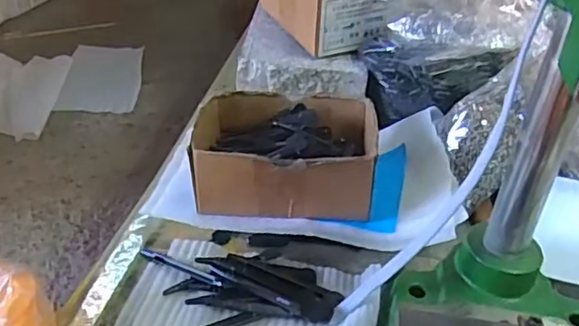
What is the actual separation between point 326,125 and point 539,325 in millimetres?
298

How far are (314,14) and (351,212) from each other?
0.213 metres

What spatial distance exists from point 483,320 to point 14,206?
1143 millimetres

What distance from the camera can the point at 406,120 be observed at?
2.022 ft

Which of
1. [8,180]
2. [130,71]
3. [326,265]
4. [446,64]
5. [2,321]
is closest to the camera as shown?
[2,321]

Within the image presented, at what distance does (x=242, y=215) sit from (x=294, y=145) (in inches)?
3.04

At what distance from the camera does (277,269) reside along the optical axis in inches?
18.89

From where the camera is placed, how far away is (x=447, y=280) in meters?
0.459

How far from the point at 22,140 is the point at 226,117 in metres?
1.038

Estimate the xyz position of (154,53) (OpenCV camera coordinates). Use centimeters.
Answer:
(-41.2, -33.3, 182.7)

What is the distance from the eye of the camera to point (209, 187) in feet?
1.706

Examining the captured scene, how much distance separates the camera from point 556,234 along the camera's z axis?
50.7 cm

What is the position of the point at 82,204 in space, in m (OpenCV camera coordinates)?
(-0.453, 0.091, 1.313)

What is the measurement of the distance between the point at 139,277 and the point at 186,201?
3.59 inches

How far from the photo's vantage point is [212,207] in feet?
1.740

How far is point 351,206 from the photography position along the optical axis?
0.525 meters

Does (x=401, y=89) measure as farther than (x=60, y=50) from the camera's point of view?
No

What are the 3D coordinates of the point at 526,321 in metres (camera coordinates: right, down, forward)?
(0.147, 0.099, 0.373)

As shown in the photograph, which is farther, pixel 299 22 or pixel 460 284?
pixel 299 22

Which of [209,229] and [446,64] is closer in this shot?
[209,229]

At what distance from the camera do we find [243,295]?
451 mm

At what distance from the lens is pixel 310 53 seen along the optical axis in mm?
645

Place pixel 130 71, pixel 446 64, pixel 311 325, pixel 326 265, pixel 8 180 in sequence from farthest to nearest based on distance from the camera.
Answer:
1. pixel 130 71
2. pixel 8 180
3. pixel 446 64
4. pixel 326 265
5. pixel 311 325
